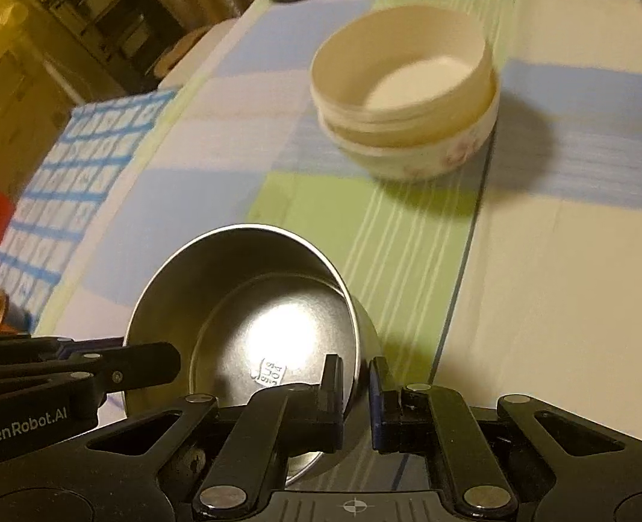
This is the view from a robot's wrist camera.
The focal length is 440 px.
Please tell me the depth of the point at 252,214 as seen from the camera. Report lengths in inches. Approx. 14.3 inches
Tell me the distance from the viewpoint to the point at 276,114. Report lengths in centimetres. Approx. 42.3 centimetres
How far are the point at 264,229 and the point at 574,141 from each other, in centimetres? Approx. 23.8 centimetres
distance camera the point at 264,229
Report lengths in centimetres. Approx. 17.3 centimetres
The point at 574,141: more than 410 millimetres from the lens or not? No
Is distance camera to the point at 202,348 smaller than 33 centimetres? Yes
